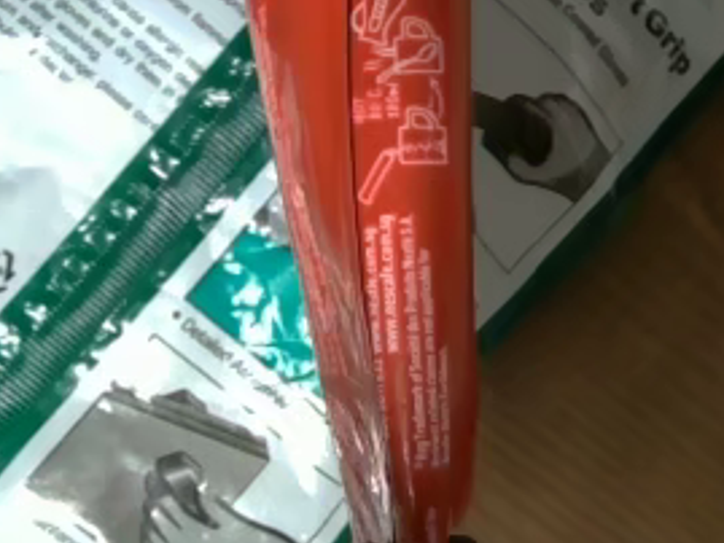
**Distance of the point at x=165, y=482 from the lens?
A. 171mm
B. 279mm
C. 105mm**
A. 171mm

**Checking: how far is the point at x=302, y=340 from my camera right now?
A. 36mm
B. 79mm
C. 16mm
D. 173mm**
D. 173mm

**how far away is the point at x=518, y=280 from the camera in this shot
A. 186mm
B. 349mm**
A. 186mm

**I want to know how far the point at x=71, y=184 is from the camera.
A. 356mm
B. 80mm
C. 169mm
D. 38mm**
C. 169mm

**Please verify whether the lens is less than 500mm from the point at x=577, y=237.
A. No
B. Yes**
B. Yes

